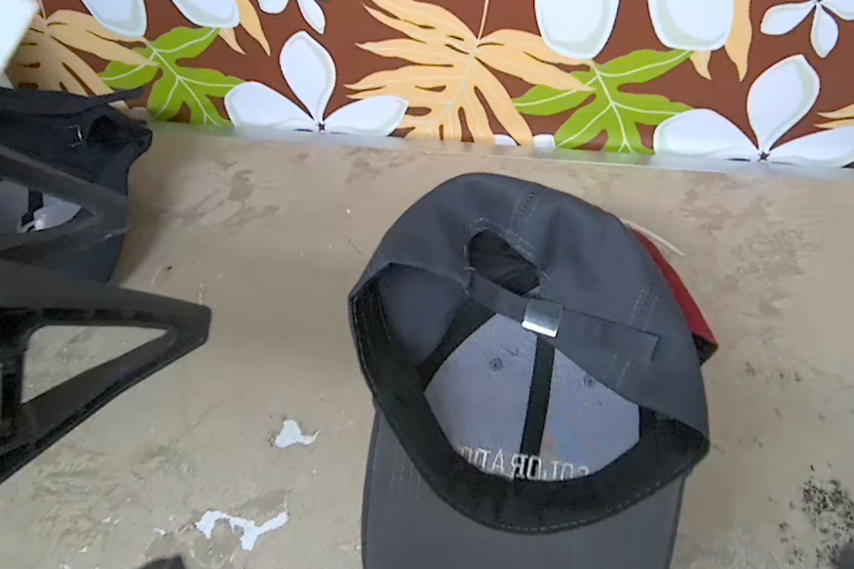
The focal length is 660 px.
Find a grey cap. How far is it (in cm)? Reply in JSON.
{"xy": [522, 460], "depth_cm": 40.4}
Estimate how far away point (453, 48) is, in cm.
68.5
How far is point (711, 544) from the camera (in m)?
0.425
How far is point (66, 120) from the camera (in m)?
0.646
